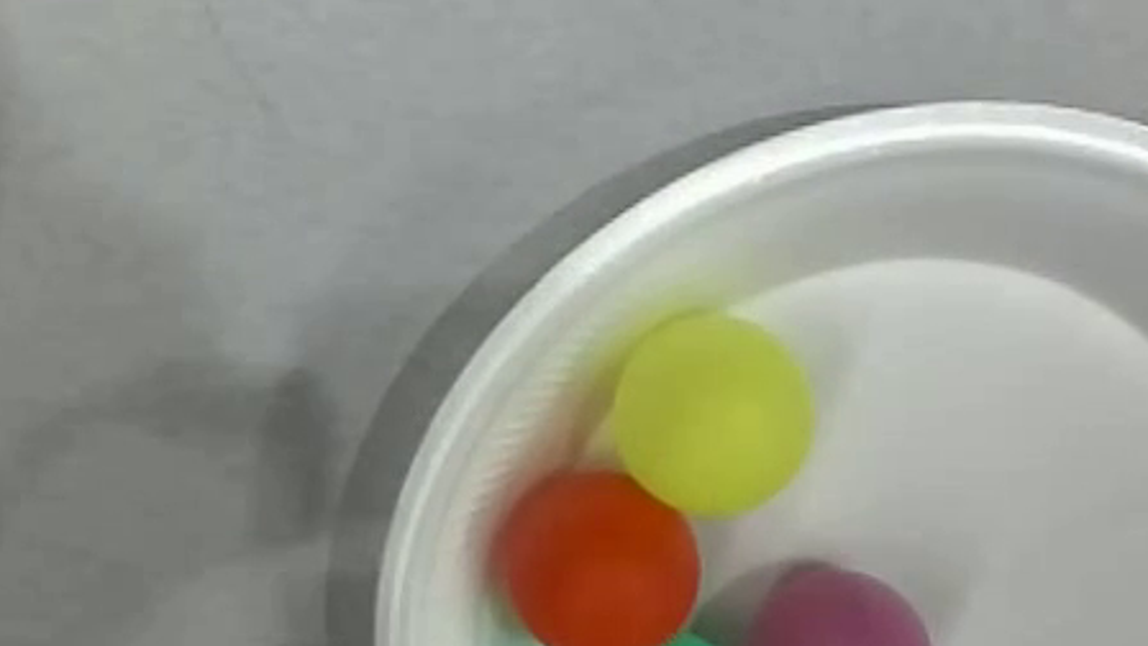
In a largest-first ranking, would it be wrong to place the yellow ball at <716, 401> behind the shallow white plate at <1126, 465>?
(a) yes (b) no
b
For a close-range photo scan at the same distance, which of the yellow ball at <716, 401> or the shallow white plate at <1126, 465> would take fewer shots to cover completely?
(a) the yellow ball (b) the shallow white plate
a
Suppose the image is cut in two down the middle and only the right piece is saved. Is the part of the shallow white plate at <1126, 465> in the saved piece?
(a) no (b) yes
b
